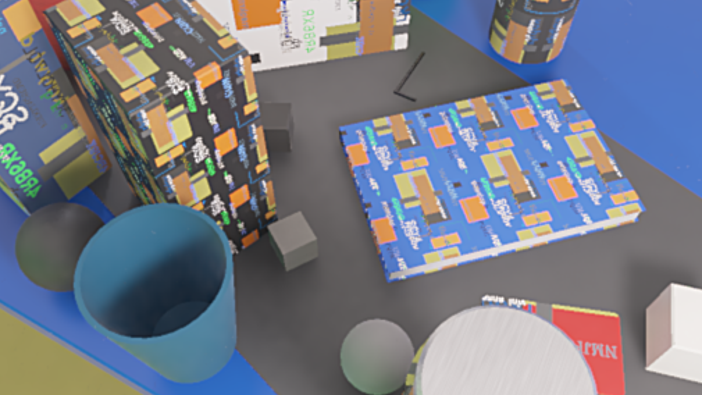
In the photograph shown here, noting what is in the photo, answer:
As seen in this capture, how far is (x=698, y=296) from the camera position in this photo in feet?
1.260

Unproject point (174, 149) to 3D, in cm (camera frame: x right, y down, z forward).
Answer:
(-8.9, -2.4, 33.0)

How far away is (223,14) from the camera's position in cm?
48.1

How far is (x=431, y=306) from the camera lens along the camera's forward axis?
0.423m

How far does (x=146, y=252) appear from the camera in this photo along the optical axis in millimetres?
371

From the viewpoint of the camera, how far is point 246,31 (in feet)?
1.635

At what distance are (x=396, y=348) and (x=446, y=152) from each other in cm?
16.4

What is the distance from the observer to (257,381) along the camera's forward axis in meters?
0.398

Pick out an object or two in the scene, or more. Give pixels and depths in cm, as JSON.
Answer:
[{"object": "ball", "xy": [54, 244], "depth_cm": 38.8}, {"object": "cube", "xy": [695, 334], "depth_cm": 37.2}, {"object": "book", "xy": [484, 178], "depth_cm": 46.1}]

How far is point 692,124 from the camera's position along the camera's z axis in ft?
1.668

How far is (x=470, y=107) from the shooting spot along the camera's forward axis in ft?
1.628

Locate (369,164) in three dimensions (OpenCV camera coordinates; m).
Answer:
(0.013, -0.023, 0.467)
